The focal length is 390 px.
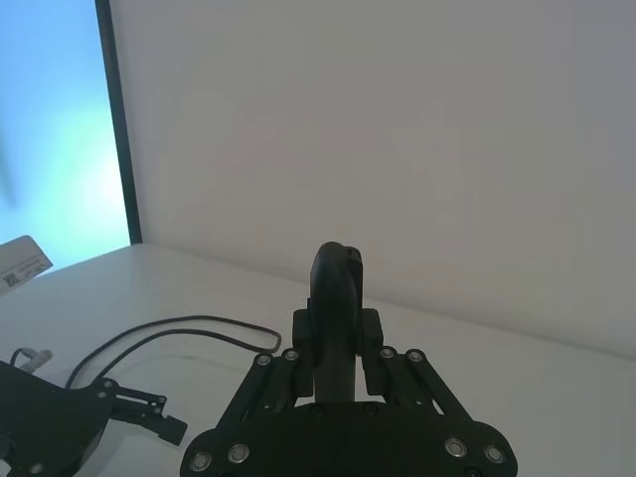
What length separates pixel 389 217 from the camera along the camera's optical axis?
0.59 metres

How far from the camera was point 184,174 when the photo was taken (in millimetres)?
755

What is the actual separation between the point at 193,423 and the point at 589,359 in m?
0.48

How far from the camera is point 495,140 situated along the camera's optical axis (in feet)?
1.60

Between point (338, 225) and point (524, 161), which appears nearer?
point (524, 161)

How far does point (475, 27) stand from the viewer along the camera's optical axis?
46.0cm

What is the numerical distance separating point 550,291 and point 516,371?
0.417 feet

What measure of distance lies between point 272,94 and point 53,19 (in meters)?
0.64

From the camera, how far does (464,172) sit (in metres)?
0.52

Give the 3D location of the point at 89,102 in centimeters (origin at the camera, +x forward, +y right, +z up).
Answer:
(90.5, -53.8, 31.8)

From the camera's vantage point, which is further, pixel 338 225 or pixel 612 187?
pixel 338 225

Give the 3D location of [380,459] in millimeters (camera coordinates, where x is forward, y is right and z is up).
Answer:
(98, 15, -56)

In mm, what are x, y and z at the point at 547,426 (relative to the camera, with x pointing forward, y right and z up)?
(382, 225, -187)

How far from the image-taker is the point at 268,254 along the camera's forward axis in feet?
2.36

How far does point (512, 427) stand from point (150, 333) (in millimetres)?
444

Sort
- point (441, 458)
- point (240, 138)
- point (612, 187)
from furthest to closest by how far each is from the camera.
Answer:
point (240, 138) → point (612, 187) → point (441, 458)

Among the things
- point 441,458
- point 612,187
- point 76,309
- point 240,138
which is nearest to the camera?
point 441,458

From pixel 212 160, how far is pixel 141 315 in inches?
11.91

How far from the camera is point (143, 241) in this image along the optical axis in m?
0.88

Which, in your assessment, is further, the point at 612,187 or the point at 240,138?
the point at 240,138

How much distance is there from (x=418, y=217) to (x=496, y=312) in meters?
0.18

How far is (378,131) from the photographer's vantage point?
554mm

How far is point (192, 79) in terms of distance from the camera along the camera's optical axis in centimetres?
67.4
